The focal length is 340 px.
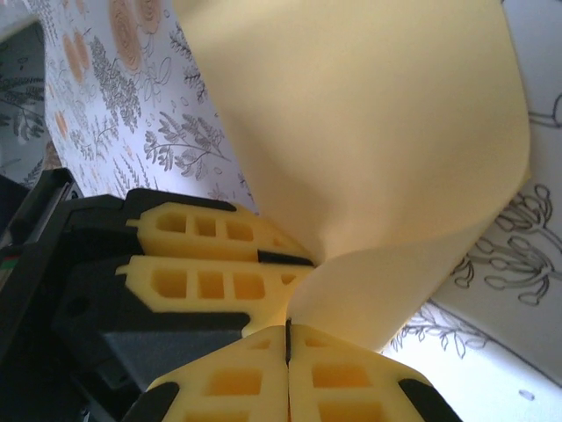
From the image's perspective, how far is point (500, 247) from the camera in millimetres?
73

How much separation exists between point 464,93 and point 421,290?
0.049m

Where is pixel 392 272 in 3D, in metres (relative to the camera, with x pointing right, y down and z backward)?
(0.029, 0.017, -0.092)

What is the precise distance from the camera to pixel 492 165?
6.9 centimetres

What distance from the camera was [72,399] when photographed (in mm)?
97

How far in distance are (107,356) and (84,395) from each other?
22mm

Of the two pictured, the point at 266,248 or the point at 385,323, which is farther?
the point at 266,248

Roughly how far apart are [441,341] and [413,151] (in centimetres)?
5.4

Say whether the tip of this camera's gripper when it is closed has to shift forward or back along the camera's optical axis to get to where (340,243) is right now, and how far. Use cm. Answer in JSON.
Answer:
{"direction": "forward", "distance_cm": 1.8}

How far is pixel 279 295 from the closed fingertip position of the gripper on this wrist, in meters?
0.016

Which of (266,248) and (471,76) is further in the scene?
(266,248)

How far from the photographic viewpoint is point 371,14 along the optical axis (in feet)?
0.254

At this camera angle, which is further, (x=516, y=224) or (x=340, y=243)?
(x=340, y=243)

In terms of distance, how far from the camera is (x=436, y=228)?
0.267 feet

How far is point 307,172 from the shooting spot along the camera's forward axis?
0.111 metres

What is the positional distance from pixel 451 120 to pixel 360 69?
0.026m

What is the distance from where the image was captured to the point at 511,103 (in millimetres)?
63

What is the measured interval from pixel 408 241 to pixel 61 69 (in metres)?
0.399

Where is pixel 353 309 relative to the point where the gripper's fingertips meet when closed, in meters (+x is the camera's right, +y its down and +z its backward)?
(0.018, -0.008, -0.001)

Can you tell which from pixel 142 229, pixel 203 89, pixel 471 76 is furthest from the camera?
pixel 203 89

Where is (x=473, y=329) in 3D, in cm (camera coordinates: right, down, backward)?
(4.8, 3.0, -8.5)

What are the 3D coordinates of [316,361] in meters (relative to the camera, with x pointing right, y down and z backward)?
(0.007, 0.031, -0.070)

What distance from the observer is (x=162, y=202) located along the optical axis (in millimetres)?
124

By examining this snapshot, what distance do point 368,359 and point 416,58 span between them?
2.53 inches

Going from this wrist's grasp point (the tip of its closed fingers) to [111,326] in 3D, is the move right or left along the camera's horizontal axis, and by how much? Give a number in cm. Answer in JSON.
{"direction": "left", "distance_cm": 4.3}

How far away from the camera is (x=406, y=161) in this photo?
0.083 meters

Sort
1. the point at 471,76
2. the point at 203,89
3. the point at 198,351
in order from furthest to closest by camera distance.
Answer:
1. the point at 203,89
2. the point at 198,351
3. the point at 471,76
